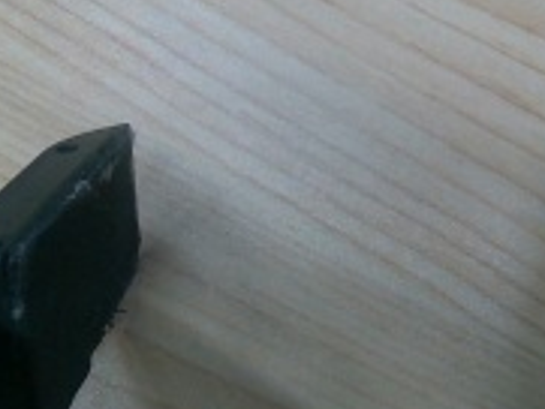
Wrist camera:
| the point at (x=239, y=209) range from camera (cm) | 11.0 |
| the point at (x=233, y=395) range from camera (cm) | 9.9 |
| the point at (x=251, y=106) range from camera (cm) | 11.7 |
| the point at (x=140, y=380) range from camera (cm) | 10.0 |
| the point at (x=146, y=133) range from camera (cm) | 11.6 |
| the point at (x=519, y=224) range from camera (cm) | 10.6 |
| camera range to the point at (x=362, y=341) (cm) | 10.1 |
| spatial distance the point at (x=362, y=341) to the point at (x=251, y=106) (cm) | 4.5 |
